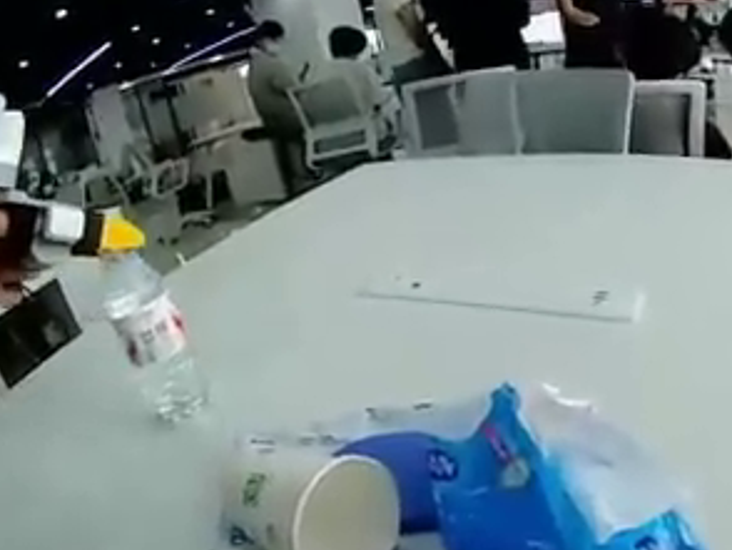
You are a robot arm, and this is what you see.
> Any idea how far the tipped paper cup at column 324, row 511 is from the blue tissue pack at column 568, row 523?
a: 5 cm b: 11 cm c: 8 cm d: 16 cm
b
> Where along the depth axis is the tipped paper cup at column 324, row 511, counting from the camera?
a: 23 cm b: 12 cm c: 41 cm
a
> Would you say the spot at column 489, row 322 is behind the blue tissue pack at column 568, row 523, depth-wise, from the camera's view?
a: Yes b: No
a
